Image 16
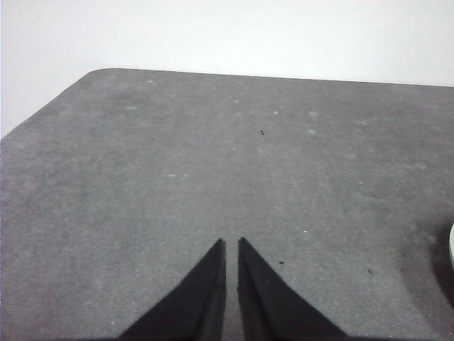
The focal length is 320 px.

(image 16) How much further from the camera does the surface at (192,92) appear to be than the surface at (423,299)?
355 mm
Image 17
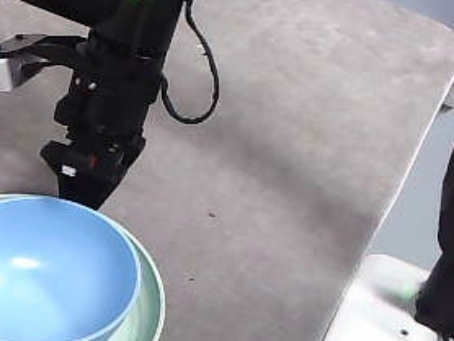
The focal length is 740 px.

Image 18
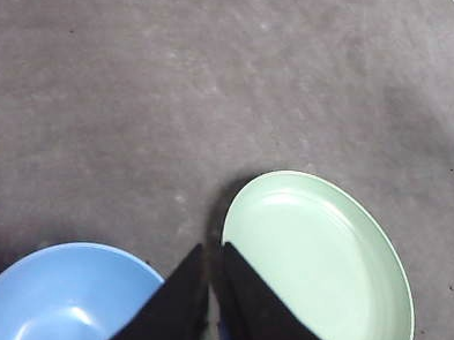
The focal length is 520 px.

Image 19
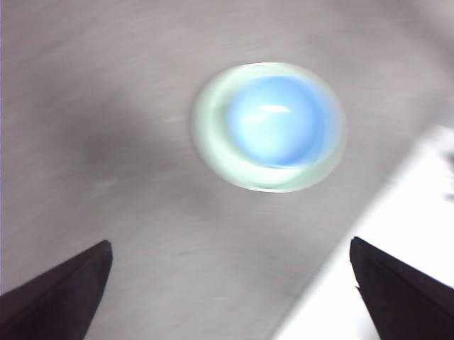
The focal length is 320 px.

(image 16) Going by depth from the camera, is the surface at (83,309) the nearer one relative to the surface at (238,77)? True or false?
True
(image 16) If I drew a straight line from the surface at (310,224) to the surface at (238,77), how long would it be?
461 mm
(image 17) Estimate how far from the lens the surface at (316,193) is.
701 mm
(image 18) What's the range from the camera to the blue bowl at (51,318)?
352 mm
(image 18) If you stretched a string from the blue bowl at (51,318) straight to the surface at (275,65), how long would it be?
401 mm
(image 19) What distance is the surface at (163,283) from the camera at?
402 mm
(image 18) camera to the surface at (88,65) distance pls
489 mm
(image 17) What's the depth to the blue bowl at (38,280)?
536 mm
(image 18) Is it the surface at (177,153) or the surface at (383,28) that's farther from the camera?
The surface at (383,28)
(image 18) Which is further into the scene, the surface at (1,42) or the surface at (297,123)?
The surface at (297,123)
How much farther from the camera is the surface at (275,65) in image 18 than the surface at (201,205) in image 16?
307 mm
